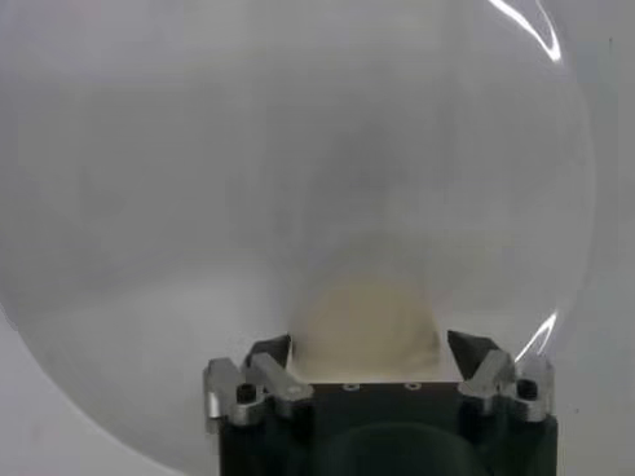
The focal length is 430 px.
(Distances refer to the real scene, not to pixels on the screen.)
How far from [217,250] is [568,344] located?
230 mm

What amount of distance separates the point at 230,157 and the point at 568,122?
0.645 ft

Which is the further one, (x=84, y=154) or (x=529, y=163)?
(x=529, y=163)

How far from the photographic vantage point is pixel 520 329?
0.26m

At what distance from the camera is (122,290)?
0.21m

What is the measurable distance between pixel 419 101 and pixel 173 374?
0.20 meters

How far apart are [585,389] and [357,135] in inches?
8.93

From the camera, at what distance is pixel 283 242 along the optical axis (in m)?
0.23

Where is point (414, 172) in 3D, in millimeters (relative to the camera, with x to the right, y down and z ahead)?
(56, -37, 241)

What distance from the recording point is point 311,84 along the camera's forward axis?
228 millimetres

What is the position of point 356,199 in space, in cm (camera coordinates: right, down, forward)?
(2.2, -2.1, 23.6)

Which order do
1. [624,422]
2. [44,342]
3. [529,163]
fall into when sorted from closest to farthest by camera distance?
[44,342], [529,163], [624,422]

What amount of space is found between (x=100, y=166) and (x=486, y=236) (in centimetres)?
21.0

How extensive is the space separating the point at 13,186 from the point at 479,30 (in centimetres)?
24.5

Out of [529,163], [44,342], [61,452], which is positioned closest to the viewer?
[44,342]

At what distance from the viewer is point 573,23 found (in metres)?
0.26

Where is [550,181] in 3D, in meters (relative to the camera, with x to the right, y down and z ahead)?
(0.142, -0.034, 0.249)

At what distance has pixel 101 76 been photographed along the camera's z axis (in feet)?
0.68

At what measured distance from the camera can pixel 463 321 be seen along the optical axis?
249mm

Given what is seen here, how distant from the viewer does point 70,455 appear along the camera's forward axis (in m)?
0.22

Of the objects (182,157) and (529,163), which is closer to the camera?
(182,157)

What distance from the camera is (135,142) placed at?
0.21 meters

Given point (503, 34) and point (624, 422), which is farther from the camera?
point (624, 422)
